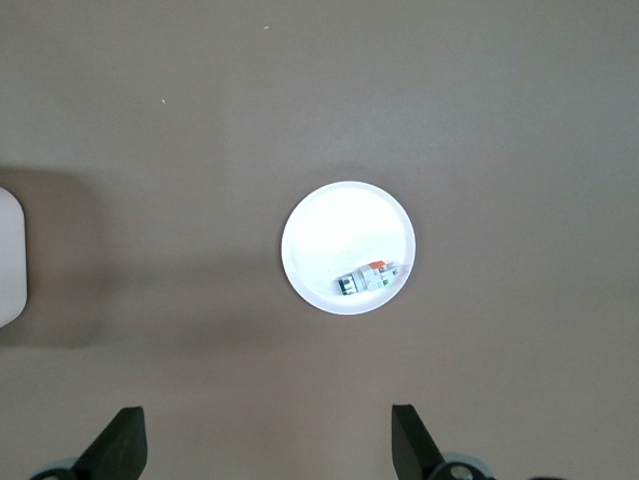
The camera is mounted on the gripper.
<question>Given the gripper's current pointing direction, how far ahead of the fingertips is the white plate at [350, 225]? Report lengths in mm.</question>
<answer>429 millimeters</answer>
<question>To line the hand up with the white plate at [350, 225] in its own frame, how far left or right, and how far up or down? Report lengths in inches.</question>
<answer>right 3.6 inches; up 2.3 inches</answer>
